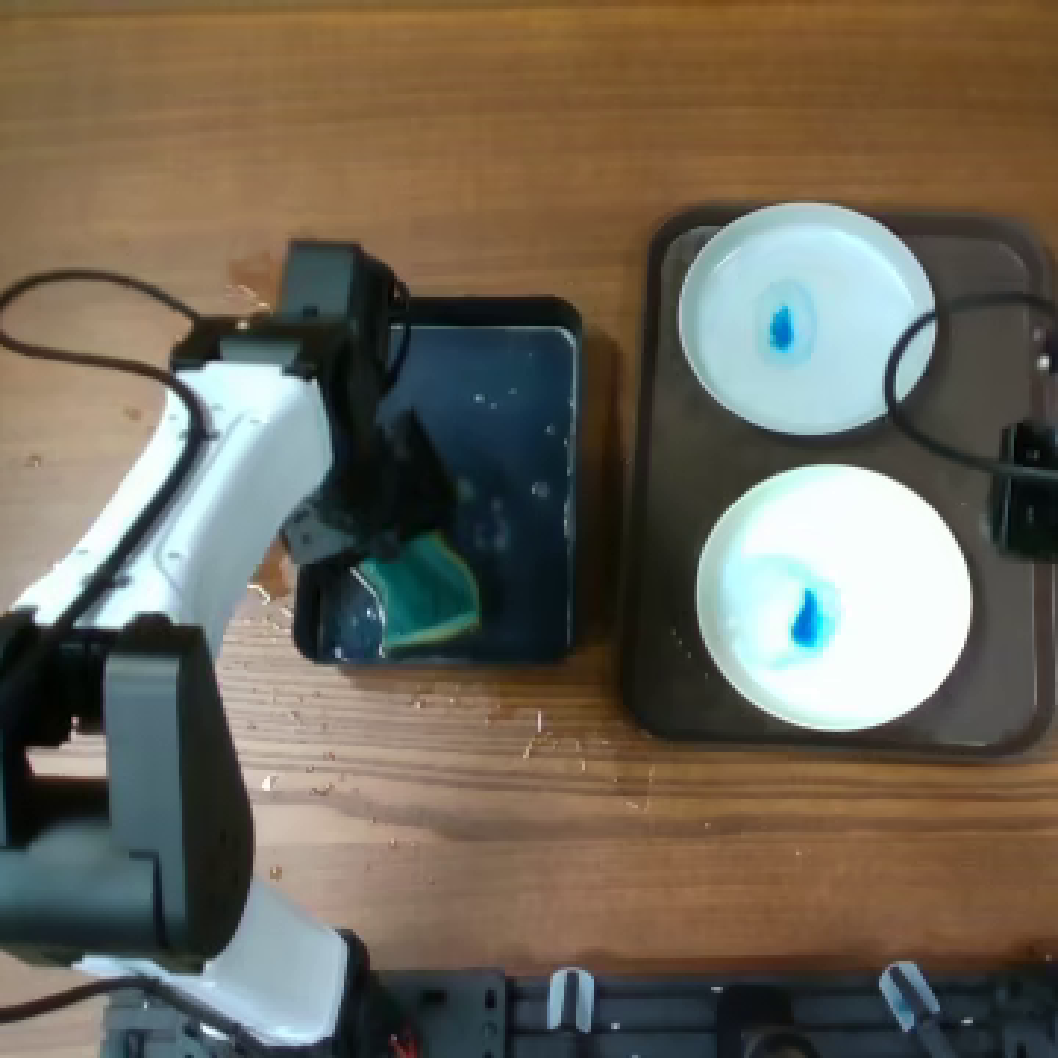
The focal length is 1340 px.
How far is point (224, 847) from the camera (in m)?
0.481
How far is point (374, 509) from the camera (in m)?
0.760
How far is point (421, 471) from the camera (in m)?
0.798
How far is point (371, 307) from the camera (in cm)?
72.1
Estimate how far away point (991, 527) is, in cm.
77.4
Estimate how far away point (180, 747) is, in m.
0.442
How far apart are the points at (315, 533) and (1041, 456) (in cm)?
41.3
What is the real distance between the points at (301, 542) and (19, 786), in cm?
31.8
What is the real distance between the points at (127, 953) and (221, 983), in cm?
9.3
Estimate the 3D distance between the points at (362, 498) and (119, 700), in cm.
31.3
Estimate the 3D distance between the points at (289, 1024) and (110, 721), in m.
0.258
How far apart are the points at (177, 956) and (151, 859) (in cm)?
3.8
